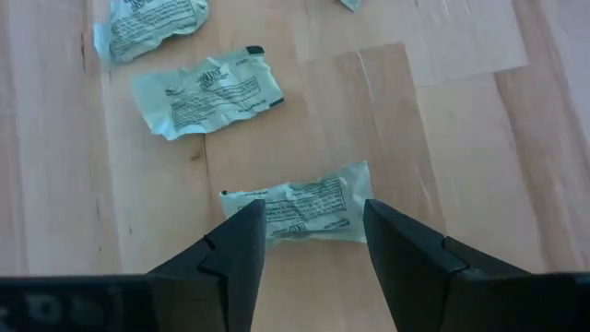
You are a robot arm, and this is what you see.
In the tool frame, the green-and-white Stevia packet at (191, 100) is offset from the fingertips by 52 mm left, 37 mm up and 27 mm forward.
